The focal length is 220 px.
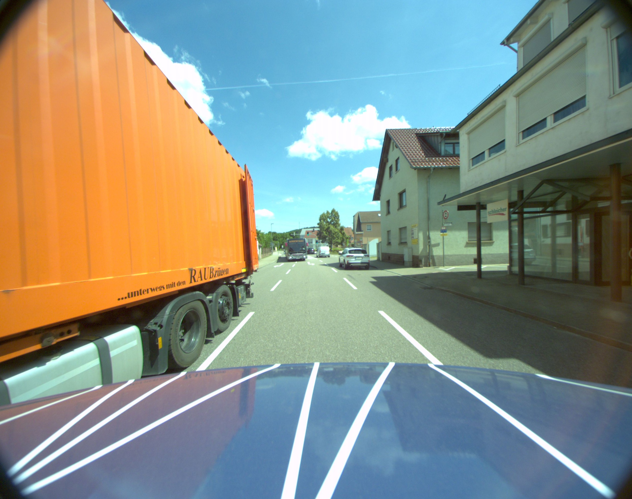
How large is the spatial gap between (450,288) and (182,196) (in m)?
9.51

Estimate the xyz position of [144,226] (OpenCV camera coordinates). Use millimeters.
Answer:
(-1900, -276, 2449)

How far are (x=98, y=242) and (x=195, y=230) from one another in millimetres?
1633

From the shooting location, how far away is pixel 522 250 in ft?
24.7

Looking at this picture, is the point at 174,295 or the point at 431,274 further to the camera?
the point at 431,274

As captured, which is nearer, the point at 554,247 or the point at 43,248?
the point at 43,248

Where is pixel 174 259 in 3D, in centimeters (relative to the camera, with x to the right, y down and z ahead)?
(-189, 10, 295)

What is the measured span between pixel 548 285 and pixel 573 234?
1.98 m

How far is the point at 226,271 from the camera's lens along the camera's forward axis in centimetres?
465

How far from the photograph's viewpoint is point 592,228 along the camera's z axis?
6.90 metres

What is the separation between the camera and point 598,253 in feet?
22.6

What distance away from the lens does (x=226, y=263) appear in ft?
15.3

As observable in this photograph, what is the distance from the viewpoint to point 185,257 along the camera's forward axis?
3.17m

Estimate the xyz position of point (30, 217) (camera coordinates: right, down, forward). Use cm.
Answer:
(-187, -22, 144)

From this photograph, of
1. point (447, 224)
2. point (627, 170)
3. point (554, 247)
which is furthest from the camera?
point (447, 224)

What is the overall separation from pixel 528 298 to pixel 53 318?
959cm

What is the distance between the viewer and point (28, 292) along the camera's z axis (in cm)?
143

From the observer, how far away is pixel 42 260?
1499 millimetres

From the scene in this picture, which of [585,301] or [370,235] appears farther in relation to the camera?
[370,235]

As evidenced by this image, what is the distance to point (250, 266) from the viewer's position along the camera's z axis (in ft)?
18.6

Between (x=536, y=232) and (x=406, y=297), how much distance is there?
19.7 feet

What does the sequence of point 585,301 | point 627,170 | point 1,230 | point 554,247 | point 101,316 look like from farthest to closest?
point 554,247, point 585,301, point 627,170, point 101,316, point 1,230

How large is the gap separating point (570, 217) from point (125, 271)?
39.0ft
